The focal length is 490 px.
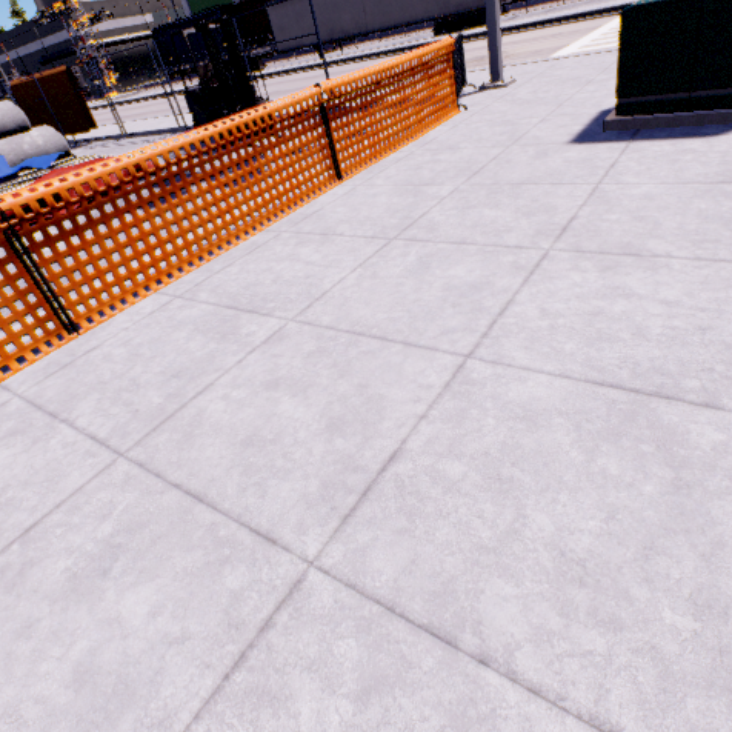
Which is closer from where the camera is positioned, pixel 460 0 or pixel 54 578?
pixel 54 578

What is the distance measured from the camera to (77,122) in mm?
16477

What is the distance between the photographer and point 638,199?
11.6 feet

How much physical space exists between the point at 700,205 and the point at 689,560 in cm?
279

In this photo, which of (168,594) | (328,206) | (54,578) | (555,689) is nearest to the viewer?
(555,689)

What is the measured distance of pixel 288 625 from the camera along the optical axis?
159 centimetres

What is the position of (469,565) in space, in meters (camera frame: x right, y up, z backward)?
(0.34, -0.63, -1.61)

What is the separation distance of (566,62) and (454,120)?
4.20m

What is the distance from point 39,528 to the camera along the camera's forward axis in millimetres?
2172

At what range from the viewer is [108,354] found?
334cm

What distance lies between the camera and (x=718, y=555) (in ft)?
4.80

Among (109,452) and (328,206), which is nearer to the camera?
(109,452)

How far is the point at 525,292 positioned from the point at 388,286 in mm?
898

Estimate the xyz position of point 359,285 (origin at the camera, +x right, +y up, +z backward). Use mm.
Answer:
(-44, 568, -3383)

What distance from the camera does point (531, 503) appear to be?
5.71ft

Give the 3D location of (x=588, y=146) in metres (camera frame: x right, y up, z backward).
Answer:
(2.24, 2.21, -4.79)

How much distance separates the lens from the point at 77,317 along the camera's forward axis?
12.1 feet

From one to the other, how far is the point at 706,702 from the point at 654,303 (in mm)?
1842

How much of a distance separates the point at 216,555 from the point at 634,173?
420 cm

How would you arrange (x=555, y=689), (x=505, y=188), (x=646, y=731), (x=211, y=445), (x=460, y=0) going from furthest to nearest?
(x=460, y=0) → (x=505, y=188) → (x=211, y=445) → (x=555, y=689) → (x=646, y=731)

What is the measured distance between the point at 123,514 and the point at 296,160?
13.2ft

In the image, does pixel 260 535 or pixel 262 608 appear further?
pixel 260 535

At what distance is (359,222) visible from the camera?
173 inches
